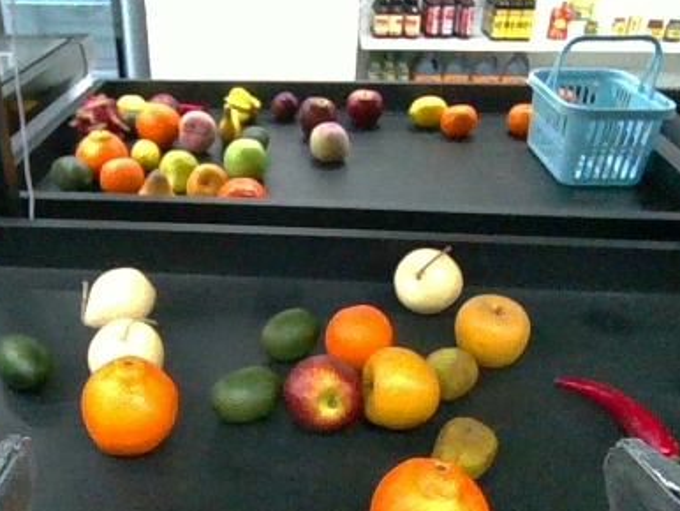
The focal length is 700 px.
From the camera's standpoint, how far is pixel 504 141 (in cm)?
170.9

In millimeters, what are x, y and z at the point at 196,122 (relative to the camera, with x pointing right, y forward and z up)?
(-323, 1571, 298)

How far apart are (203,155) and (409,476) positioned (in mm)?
1113

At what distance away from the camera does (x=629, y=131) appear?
1.425 metres

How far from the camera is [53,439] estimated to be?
697mm

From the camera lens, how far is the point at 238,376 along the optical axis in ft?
2.426

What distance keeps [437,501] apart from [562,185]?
103.2 cm

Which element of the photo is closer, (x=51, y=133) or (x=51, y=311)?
(x=51, y=311)

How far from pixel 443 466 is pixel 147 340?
354mm

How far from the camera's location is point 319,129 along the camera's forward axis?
1548 mm

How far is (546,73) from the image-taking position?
1660 millimetres

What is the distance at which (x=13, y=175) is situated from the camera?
3.478 feet

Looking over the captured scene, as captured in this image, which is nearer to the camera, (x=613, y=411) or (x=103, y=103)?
(x=613, y=411)

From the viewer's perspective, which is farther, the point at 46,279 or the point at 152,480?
the point at 46,279

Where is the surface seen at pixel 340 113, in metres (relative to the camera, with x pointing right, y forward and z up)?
(-0.002, 1.858, 0.365)

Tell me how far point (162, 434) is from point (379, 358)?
0.241 m

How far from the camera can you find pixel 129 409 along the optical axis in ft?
2.127
